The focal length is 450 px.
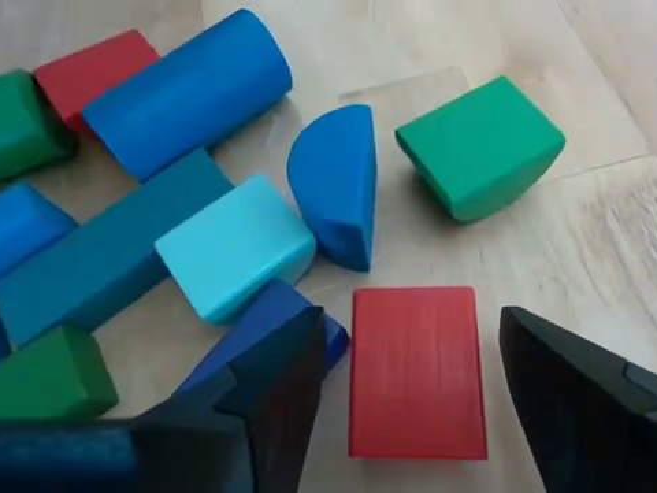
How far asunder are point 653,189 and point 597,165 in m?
0.017

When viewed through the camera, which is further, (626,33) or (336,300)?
(626,33)

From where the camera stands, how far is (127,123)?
132 millimetres

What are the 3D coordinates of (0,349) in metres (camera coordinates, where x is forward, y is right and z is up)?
(0.129, -0.089, -0.028)

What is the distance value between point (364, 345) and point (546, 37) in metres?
0.131

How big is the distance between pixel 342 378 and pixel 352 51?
0.116m

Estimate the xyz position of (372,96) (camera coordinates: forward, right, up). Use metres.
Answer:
(0.153, 0.016, 0.052)

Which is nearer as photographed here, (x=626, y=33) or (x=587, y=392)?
(x=587, y=392)

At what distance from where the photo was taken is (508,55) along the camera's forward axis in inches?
5.93

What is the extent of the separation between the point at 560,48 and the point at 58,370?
182 mm

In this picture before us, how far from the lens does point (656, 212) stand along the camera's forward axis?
0.119 m

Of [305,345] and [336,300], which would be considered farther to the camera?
[336,300]

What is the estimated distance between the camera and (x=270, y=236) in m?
0.117

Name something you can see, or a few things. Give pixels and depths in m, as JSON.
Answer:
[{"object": "dark blue half-round block", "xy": [338, 185], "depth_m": 0.108}]

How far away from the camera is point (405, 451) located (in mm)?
88

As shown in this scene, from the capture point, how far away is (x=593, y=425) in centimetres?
6.4

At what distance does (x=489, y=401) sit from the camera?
0.350ft

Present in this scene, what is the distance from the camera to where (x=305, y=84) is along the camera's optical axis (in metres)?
0.160
